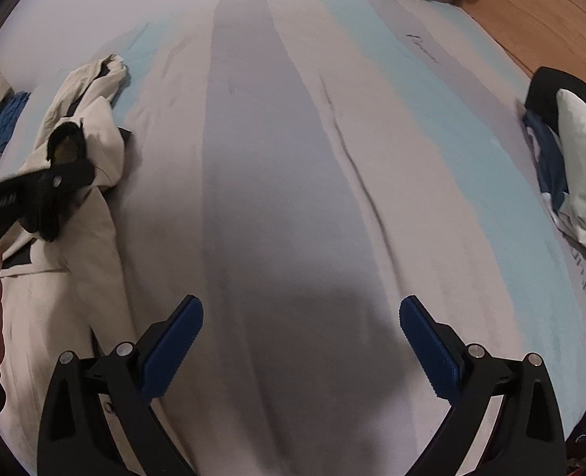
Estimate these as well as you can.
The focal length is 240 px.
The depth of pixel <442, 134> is 26 cm.
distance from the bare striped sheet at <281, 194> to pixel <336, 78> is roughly 23 cm
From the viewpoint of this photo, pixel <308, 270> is 20 cm away.
